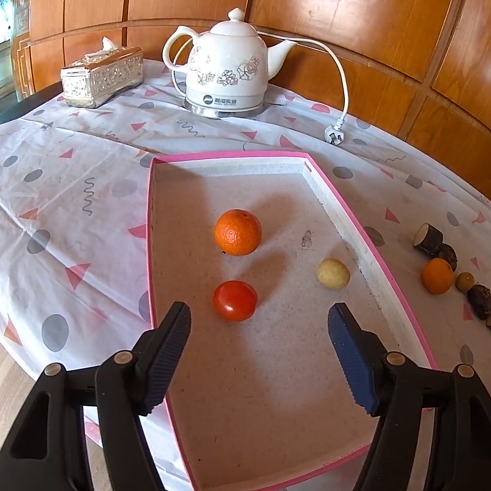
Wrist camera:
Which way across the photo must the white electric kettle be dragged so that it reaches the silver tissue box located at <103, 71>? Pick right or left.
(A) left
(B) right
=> (A) left
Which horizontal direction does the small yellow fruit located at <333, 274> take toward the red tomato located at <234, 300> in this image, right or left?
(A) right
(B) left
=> (B) left
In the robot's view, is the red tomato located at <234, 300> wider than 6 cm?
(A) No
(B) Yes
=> (A) No
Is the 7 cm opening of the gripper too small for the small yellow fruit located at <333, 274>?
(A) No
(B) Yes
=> (A) No
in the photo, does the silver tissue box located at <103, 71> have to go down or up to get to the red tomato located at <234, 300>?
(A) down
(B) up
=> (A) down
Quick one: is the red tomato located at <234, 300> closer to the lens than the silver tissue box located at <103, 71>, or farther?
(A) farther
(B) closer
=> (B) closer
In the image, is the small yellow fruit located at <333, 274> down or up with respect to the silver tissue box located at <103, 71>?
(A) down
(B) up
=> (A) down
